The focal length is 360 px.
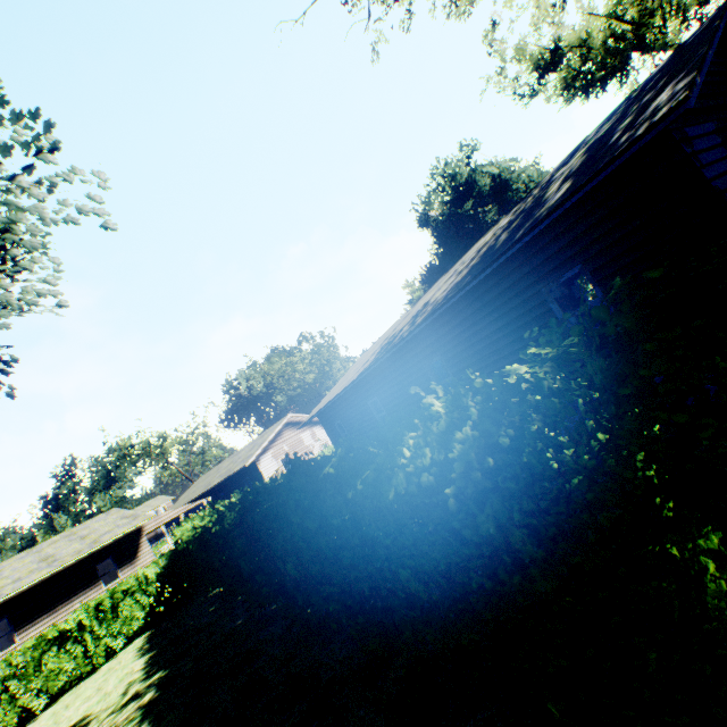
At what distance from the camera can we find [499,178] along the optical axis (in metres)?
62.5

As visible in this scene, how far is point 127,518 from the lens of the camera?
25.6 metres

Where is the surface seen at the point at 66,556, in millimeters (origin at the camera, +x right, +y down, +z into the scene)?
(-17876, 11587, 21875)

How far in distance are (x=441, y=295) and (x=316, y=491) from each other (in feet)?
23.3

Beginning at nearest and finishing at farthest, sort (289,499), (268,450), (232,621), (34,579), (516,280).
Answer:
(289,499) < (516,280) < (232,621) < (34,579) < (268,450)

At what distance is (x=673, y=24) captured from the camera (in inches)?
809

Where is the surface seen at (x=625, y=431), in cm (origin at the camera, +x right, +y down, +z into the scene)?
(135, 35, 188)

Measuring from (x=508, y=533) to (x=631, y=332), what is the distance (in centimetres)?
171

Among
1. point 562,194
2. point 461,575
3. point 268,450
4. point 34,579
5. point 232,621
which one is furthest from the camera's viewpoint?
point 268,450

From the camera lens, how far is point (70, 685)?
1370 centimetres

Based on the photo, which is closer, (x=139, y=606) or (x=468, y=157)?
(x=139, y=606)

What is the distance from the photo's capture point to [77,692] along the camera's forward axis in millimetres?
12344

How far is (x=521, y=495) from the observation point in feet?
7.87

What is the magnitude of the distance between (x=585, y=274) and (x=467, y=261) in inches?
200

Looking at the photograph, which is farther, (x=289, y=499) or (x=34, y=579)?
(x=34, y=579)

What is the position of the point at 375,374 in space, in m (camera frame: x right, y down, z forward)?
(0.49, 0.45, 15.06)

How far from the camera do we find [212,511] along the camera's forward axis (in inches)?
396

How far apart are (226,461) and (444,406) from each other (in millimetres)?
41517

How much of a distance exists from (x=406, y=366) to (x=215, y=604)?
11012mm

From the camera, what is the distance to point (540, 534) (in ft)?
8.26

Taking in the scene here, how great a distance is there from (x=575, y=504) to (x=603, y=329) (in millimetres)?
1348

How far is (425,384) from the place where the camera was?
497 inches

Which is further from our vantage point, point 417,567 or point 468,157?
point 468,157
